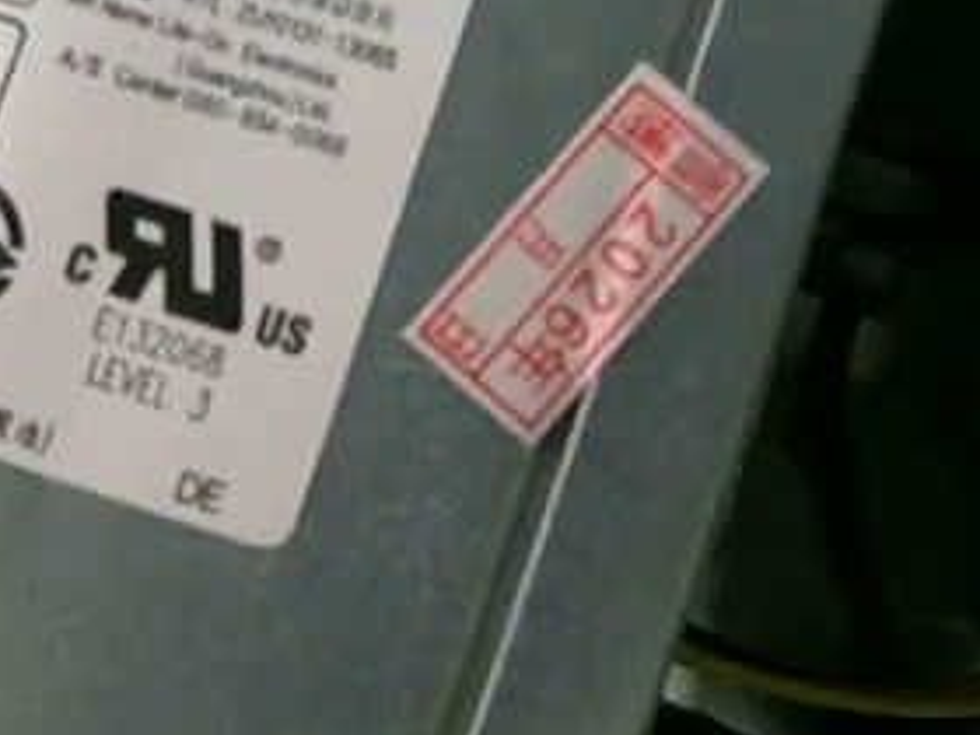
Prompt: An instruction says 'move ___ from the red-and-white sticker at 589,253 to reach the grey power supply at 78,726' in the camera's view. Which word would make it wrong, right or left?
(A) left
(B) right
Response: (B)

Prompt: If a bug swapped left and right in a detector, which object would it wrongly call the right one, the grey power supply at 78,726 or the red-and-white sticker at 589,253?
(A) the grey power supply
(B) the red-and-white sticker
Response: (A)

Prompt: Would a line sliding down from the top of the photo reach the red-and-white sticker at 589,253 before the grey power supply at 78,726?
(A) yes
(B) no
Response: (A)

